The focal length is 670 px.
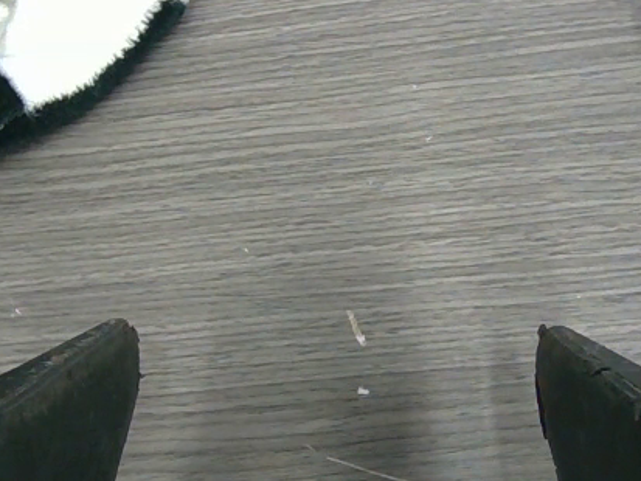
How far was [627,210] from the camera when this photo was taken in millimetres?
189

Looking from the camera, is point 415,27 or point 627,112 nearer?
point 627,112

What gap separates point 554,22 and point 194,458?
0.173m

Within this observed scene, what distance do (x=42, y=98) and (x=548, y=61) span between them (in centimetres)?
15.7

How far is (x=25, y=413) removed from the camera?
97 millimetres

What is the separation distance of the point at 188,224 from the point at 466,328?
0.087 m

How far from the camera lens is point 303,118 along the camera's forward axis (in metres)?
0.213

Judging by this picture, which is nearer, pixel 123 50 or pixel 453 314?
pixel 453 314

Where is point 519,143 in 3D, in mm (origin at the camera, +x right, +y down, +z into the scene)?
(60, -29, 201)

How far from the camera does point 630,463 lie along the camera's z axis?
0.098 metres

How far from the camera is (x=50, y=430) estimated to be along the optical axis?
0.105 m

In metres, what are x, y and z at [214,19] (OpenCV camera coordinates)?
(-0.036, -0.075, 0.232)

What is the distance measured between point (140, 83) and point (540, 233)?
0.137 m

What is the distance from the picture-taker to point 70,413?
0.113 metres

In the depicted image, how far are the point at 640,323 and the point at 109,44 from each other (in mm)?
177

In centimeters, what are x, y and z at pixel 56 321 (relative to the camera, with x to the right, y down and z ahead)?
(-7.6, 2.4, 19.7)

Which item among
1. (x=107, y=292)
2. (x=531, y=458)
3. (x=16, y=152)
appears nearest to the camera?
(x=531, y=458)

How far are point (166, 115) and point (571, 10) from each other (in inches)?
5.35

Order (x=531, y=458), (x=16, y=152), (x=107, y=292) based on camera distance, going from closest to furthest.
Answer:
1. (x=531, y=458)
2. (x=107, y=292)
3. (x=16, y=152)

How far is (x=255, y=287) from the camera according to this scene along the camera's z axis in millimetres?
194

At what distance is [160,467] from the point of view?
17.8 centimetres

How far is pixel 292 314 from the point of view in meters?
0.189
